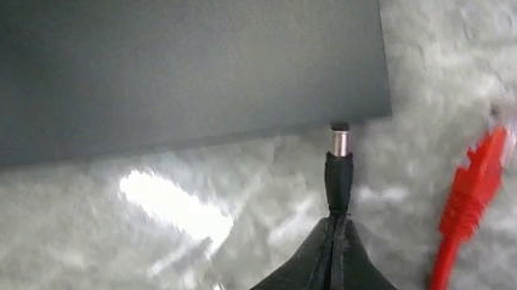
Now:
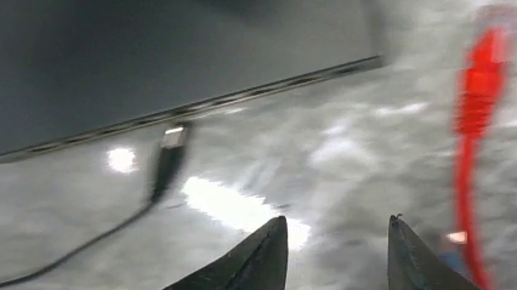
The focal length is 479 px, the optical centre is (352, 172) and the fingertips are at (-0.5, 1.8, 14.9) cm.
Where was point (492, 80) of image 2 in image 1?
[488, 183]
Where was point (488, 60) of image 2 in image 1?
[489, 162]
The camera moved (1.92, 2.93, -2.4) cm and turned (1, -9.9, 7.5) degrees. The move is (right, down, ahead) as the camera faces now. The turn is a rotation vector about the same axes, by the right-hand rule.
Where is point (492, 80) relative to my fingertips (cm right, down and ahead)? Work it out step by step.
Match in image 1: (488, 183)
Lens distortion: small
With the camera's turn undone = (488, 183) rotated by (-1, 9.9, -7.5) degrees = (584, 168)
Parallax in x = 584 - 492 = 92 px
Pixels from centre = 584 - 352 = 232 px
Depth = (focal length · move right - pixels from centre · move ahead) / parallax = (479 · 1.92 - 232 · (-2.4)) / 92 = (919.68 - (-556.8)) / 92 = 1476.48 / 92 = 16.0 cm
Right of the camera = (x - centre x) · depth / focal length = (492 - 352) · 16.0 / 479 = 4.7 cm
Down from the camera = (y - centre y) · depth / focal length = (80 - 172) · 16.0 / 479 = -3.1 cm
Offset = (right, down, depth) - fingertips = (4.7, -3.1, 16.0) - (-0.5, 1.8, 14.9) = (5.2, -4.9, 1.1) cm
Between the fingers? no
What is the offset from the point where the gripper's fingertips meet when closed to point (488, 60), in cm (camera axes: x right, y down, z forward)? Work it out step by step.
Match in image 1: (489, 162)
Lens distortion: small
With the camera's turn undone = (489, 162) rotated by (-1, 9.9, -7.5) degrees = (582, 145)
Parallax in x = 582 - 488 = 94 px
Pixels from centre = 582 - 352 = 230 px
Depth = (focal length · move right - pixels from centre · move ahead) / parallax = (479 · 1.92 - 230 · (-2.4)) / 94 = (919.68 - (-552)) / 94 = 1471.68 / 94 = 15.7 cm
Right of the camera = (x - centre x) · depth / focal length = (488 - 352) · 15.7 / 479 = 4.5 cm
Down from the camera = (y - centre y) · depth / focal length = (60 - 172) · 15.7 / 479 = -3.7 cm
Offset = (right, down, depth) - fingertips = (4.5, -3.7, 15.7) - (-0.5, 1.8, 14.9) = (5.0, -5.5, 0.8) cm
Between the fingers? no
